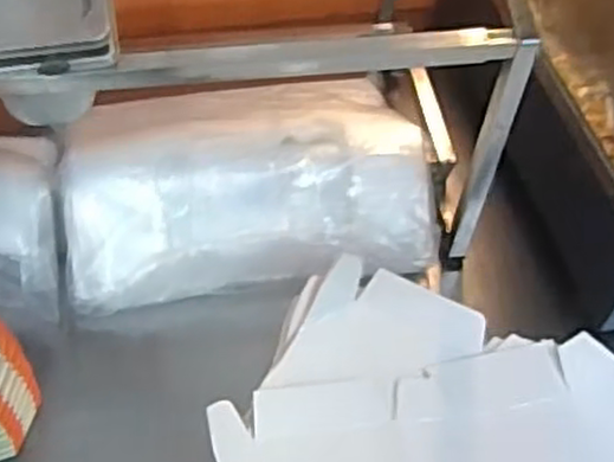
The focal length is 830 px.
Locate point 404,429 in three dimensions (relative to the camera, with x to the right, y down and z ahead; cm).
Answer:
(7.0, 14.5, 60.8)

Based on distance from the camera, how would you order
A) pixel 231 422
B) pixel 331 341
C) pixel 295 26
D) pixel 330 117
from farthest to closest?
pixel 295 26 → pixel 330 117 → pixel 331 341 → pixel 231 422

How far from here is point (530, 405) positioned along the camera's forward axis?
0.631 m

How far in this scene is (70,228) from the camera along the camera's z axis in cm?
67.7

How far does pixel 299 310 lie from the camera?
655mm

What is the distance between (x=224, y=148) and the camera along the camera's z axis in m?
0.711

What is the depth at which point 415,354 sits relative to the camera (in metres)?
0.648

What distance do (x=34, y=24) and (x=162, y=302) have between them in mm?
250

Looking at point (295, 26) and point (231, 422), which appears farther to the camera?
point (295, 26)

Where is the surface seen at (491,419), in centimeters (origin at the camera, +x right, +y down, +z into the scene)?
(13.5, 14.0, 62.1)

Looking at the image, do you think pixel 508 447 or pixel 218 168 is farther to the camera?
pixel 218 168

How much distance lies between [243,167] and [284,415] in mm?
218

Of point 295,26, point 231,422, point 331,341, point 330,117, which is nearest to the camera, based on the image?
point 231,422

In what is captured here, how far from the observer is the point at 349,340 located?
64.3cm

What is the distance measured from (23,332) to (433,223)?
36.0 cm

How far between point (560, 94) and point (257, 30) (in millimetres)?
385

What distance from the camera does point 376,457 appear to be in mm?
590

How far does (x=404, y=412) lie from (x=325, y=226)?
166 mm

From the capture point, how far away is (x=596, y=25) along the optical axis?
2.410 feet

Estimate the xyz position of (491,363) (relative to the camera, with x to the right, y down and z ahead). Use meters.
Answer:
(0.141, 0.102, 0.652)

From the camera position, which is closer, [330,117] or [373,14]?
[330,117]

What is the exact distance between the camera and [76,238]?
0.674 m

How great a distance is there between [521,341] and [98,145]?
0.381 meters
